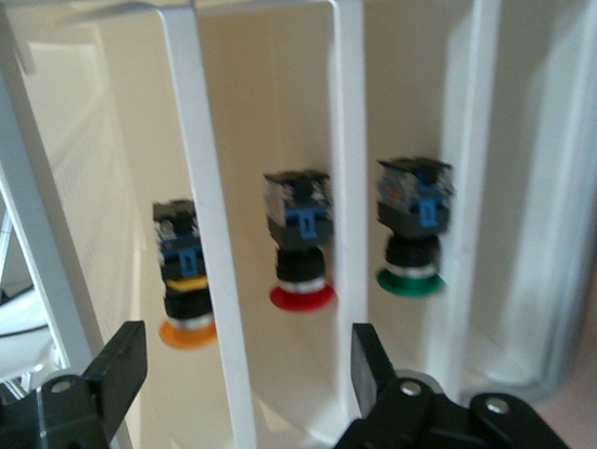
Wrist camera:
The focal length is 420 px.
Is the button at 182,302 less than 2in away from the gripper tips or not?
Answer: no
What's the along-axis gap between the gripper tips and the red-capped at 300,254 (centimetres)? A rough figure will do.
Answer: about 8cm
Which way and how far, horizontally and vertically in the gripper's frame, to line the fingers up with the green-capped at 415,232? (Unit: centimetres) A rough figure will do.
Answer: right 9cm, up 3cm
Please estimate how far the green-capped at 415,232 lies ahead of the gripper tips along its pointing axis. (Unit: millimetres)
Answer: about 73mm
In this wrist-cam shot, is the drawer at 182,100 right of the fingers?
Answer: no
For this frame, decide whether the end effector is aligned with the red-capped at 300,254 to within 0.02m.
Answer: no
